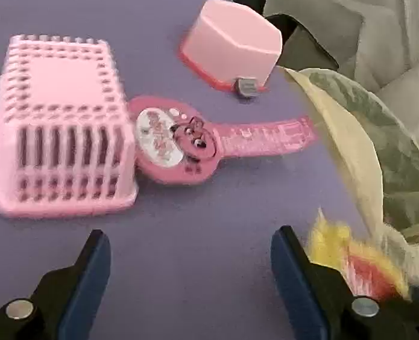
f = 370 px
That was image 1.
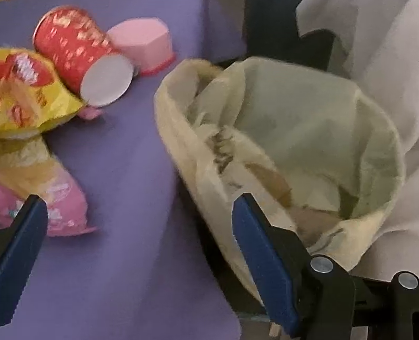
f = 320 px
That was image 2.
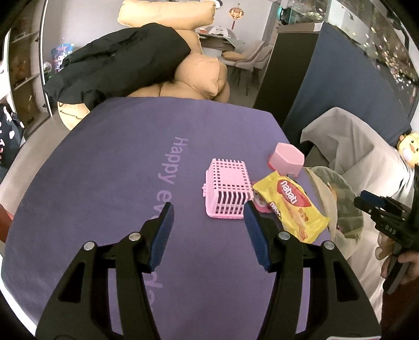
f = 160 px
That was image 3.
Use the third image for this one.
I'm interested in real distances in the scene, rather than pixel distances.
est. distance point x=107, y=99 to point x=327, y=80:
71.7 centimeters
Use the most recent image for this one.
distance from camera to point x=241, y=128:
35.5 centimeters
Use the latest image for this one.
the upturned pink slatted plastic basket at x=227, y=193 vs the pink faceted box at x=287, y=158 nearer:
The upturned pink slatted plastic basket
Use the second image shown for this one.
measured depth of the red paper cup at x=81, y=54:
22.5 centimeters
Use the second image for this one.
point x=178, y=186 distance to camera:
22.7 centimeters
